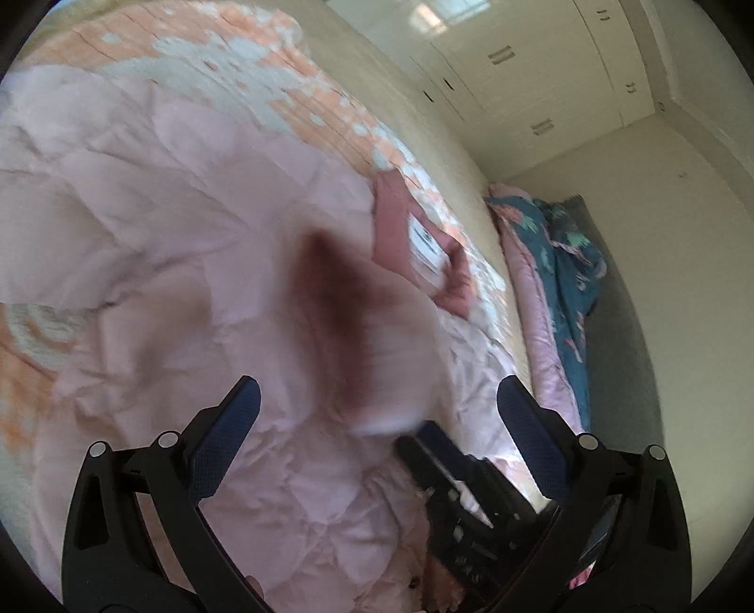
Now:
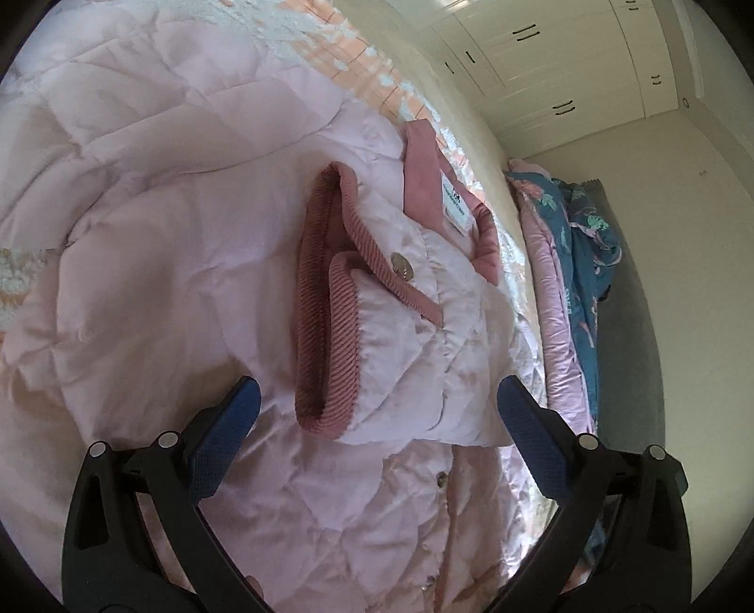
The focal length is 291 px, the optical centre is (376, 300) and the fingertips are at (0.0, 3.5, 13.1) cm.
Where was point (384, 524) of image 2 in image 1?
[365, 522]
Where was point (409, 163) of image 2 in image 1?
[379, 215]
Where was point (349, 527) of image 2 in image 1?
[335, 523]
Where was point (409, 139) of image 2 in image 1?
[378, 191]
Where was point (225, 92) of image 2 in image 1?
[219, 174]
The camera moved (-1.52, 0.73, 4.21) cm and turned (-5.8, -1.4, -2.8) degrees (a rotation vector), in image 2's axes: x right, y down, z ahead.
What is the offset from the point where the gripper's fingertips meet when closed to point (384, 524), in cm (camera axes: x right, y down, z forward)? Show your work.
Same point in image 1: (365, 522)
Lens distortion: too large to triangulate
Estimated depth ≈ 13.5 cm
Right of the camera ≈ 0.5 cm
Down from the camera ≈ 13.3 cm
From the fingertips = (right, down, depth) - fingertips = (0.5, 13.3, 13.5) - (0.0, 3.5, 13.1) = (0.5, 9.8, 0.4) cm
Between the fingers? no
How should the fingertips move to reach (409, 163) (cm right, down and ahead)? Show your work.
Same point in image 1: (379, 215)
Lens distortion: too large to triangulate
Estimated depth ≈ 24.9 cm
Right of the camera ≈ 3.1 cm
Down from the camera ≈ -12.7 cm
From the fingertips = (right, down, depth) - fingertips = (3.1, -12.7, 24.9) - (0.0, 3.5, 13.1) = (3.1, -16.2, 11.8) cm
Between the fingers? no
